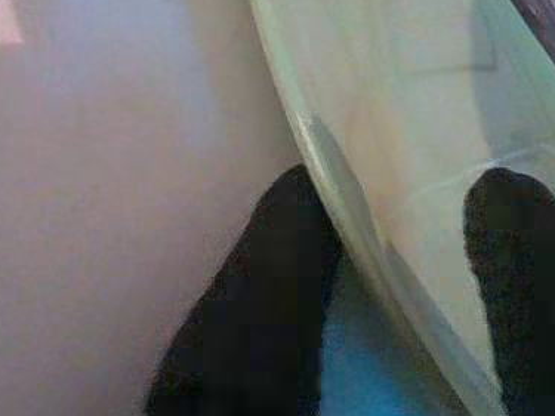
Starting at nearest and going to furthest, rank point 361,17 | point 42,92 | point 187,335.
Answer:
1. point 187,335
2. point 42,92
3. point 361,17

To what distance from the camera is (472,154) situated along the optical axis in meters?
0.189

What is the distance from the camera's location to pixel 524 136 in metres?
0.228

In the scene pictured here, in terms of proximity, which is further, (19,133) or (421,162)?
(421,162)

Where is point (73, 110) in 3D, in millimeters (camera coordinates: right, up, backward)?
(-30, 15, -92)

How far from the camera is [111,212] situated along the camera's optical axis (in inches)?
3.56

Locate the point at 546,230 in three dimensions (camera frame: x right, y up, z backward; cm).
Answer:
(3.6, -0.3, -7.7)

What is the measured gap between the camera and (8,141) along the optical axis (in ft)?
0.279

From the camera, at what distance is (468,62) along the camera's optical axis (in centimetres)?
21.2

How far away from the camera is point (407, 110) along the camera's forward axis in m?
0.162

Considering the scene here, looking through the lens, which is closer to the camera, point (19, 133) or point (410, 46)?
point (19, 133)

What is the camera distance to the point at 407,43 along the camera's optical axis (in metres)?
0.177

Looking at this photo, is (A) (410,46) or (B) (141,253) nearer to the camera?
(B) (141,253)

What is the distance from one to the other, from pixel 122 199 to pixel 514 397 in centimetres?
6.1

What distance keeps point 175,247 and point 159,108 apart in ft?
0.077

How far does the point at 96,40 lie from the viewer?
0.322 ft

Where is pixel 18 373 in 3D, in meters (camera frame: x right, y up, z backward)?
(-0.031, -0.020, -0.078)

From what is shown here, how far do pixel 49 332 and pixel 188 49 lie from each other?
0.174 feet

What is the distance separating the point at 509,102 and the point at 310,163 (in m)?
0.172

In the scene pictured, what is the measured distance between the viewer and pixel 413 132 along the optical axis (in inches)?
6.32

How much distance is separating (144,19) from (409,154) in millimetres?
77

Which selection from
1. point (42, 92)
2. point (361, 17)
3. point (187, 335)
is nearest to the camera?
point (187, 335)

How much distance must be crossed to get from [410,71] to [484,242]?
9.9 centimetres
